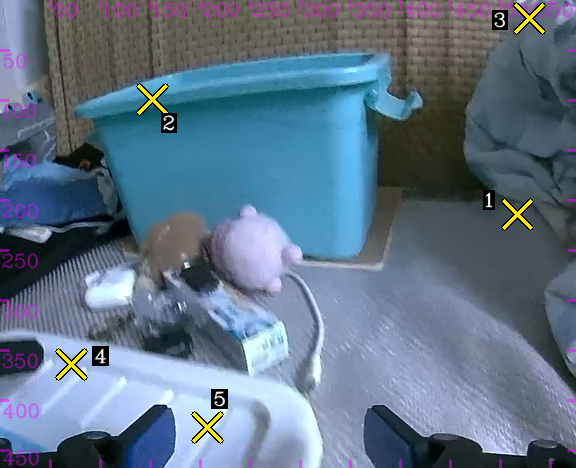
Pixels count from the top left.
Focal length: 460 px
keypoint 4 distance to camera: 25.1 centimeters
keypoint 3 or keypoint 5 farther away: keypoint 3
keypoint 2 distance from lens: 32.4 centimeters
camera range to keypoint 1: 37.0 centimeters
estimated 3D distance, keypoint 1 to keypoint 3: 17.6 centimeters
